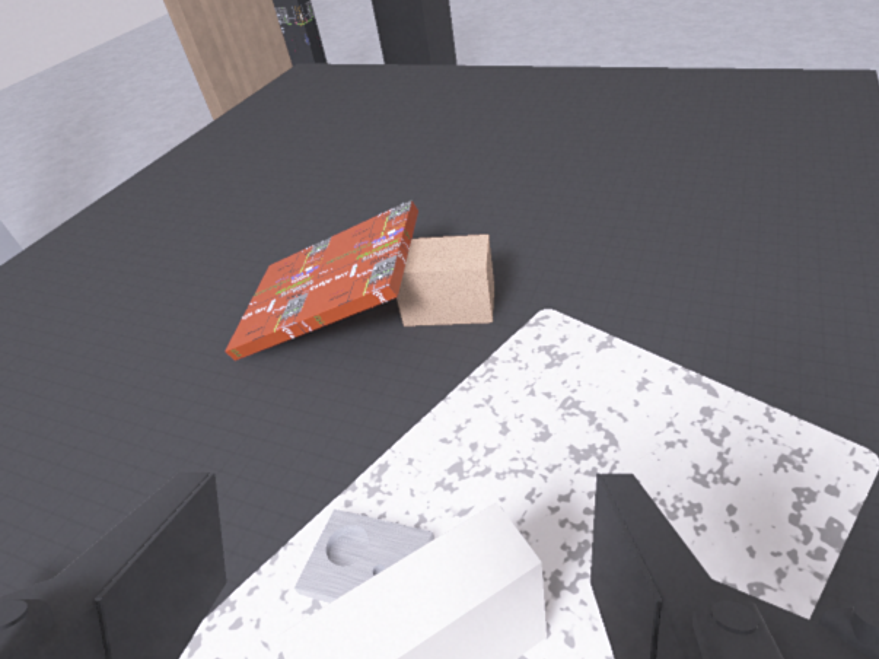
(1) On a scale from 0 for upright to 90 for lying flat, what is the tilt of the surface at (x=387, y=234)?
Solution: About 68 deg
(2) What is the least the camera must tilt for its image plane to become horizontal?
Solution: About 48 deg
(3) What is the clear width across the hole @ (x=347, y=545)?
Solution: About 25 mm
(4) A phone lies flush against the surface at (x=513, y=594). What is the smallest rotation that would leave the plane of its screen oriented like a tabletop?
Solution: About 90 deg
